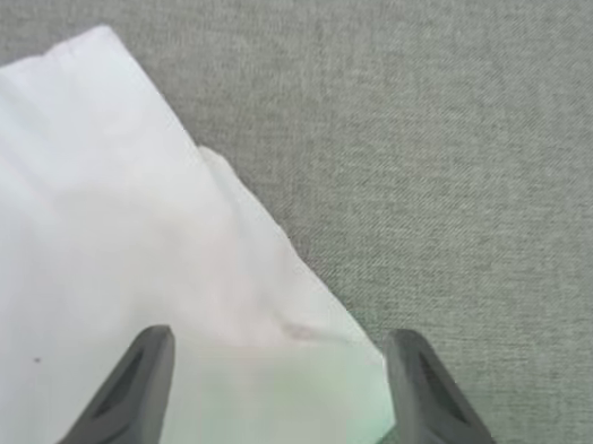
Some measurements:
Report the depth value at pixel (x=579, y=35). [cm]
19.8 centimeters
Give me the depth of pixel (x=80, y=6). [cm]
16.4 centimeters
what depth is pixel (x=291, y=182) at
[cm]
15.8 centimeters
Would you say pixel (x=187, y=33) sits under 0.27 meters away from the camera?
yes
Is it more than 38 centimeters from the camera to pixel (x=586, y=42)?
no
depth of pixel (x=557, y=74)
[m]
0.190 meters
